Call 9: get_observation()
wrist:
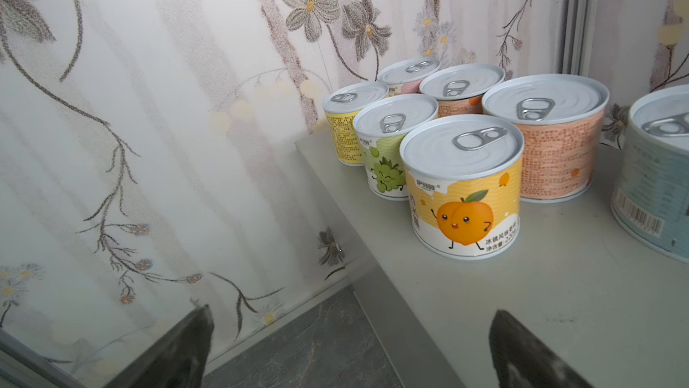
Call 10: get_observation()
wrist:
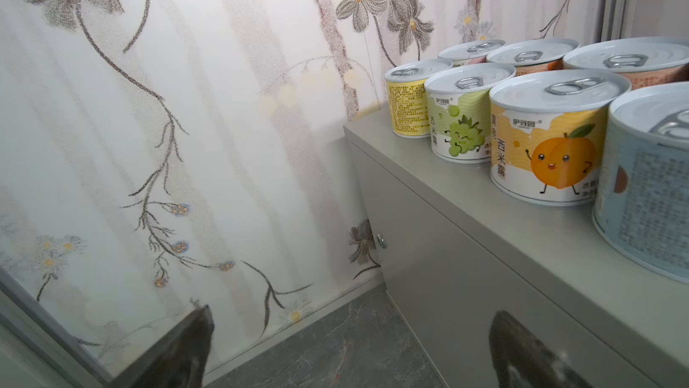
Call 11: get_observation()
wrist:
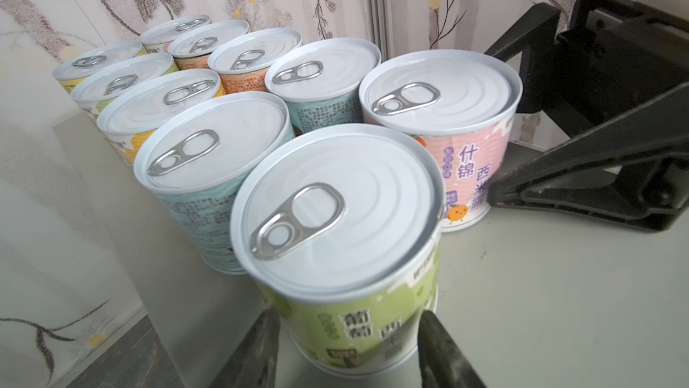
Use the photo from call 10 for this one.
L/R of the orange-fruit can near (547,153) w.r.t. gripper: Right
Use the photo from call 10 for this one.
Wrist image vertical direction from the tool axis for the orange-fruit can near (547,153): Up
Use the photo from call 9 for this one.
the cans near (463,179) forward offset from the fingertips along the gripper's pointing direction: 2.8 inches
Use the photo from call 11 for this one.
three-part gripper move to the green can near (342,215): Left by 0.0 inches; up by 1.1 inches; forward by 0.6 inches
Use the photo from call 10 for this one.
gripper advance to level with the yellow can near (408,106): 8.9 inches
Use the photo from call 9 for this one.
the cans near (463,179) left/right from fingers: Right by 2.6 inches
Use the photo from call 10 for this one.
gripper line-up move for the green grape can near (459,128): Right by 3.8 inches; up by 0.1 inches
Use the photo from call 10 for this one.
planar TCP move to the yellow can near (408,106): Right by 2.6 inches; up by 0.0 inches
